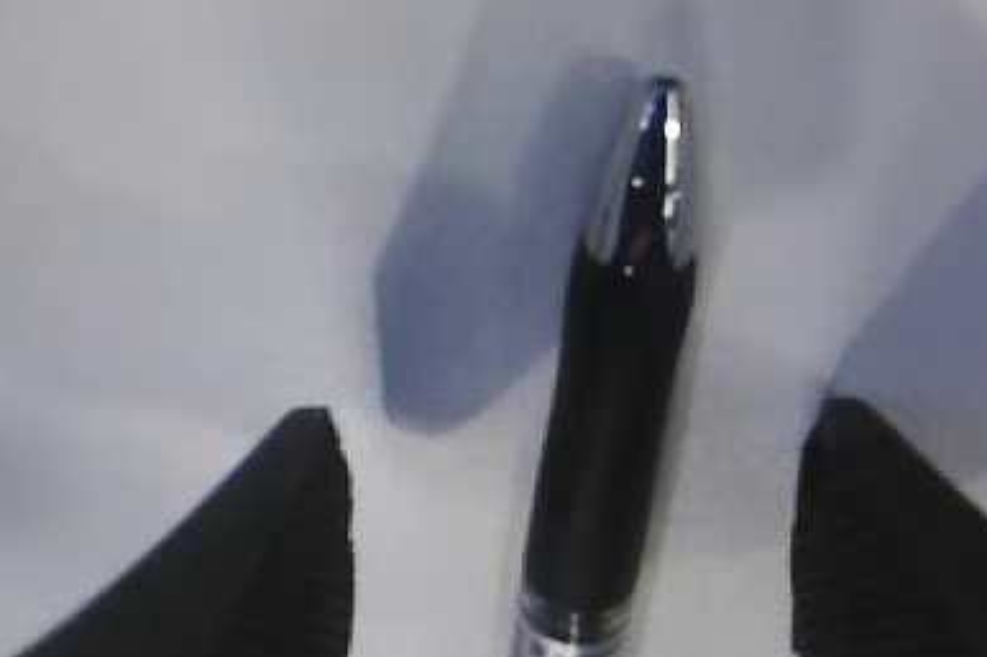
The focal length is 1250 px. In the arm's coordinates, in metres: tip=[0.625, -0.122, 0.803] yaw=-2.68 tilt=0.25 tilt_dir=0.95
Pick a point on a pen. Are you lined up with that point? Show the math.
Pen: pixel (630, 290)
Going straight down, the gripper lands at: (563, 439)
Gap right in the picture ≈ 0.006 m
Gap up in the picture ≈ 0.019 m
Picture right, in the arm's axes = (cos(yaw), sin(yaw)) = (cos(-2.68), sin(-2.68)) = (-0.895, -0.445)
Picture up, in the arm's axes = (-sin(yaw), cos(yaw)) = (0.445, -0.895)
Move = gap right * picture right + gap up * picture up = 0.006 * (-0.895, -0.445) + 0.019 * (0.445, -0.895) = (0.003, -0.020) m
Goal = tip + move = (0.625, -0.122) + (0.003, -0.020) = (0.628, -0.142) m
Distance to move = sqrt(0.003^2 + (-0.020)^2) = 0.02022 m
Lined up (within 0.02 m)? 0.02022 >= 0.02, so no
